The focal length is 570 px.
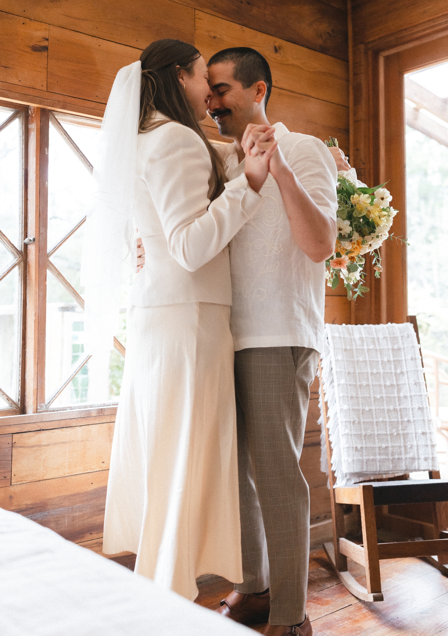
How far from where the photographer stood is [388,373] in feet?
7.20

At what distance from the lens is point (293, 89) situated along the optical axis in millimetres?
2447

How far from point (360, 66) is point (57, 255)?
1.71 m

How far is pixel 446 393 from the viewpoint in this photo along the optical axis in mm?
2426

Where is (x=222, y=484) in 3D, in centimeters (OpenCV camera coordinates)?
(0, 39, 134)

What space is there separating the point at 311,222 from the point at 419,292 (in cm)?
135

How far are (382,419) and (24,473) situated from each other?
4.14 feet

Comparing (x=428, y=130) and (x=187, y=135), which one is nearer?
(x=187, y=135)

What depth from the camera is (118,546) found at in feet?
4.61

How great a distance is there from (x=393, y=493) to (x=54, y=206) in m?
1.43

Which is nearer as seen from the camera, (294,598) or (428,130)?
(294,598)

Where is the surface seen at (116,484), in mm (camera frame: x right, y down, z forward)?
(-267, 413, 1405)

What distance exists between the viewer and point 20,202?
1819 mm

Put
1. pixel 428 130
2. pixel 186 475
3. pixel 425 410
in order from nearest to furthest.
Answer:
pixel 186 475 < pixel 425 410 < pixel 428 130

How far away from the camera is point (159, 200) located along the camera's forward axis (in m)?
1.30

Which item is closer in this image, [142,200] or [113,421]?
[142,200]

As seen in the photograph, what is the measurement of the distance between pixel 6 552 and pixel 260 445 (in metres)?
0.97

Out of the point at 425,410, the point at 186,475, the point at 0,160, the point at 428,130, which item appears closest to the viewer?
the point at 186,475

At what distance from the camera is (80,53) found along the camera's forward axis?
1.84 meters

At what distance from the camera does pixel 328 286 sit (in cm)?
254

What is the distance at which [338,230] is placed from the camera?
1.74m

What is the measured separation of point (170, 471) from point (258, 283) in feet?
1.69

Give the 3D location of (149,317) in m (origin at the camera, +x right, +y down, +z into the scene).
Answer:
(-0.18, 0.00, 1.36)
